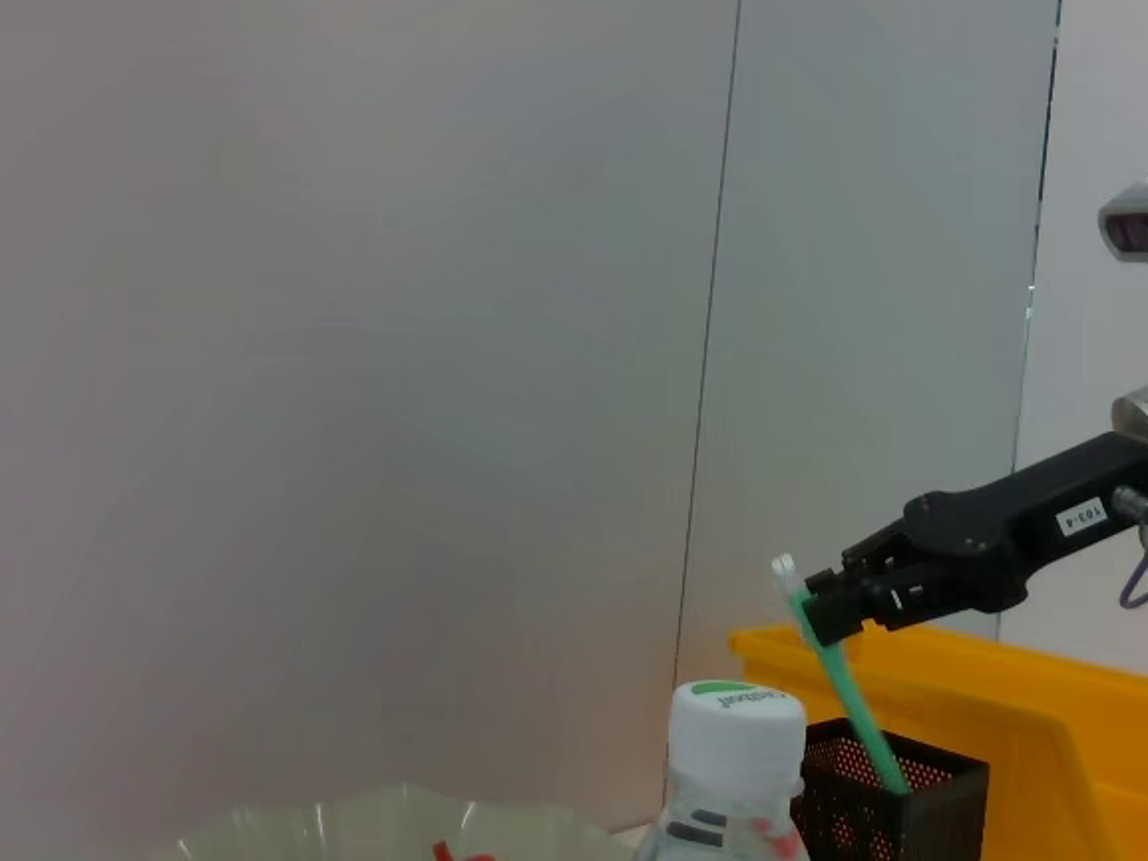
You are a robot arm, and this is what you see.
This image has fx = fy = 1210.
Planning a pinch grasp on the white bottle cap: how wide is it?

Looks like 3.1 cm.

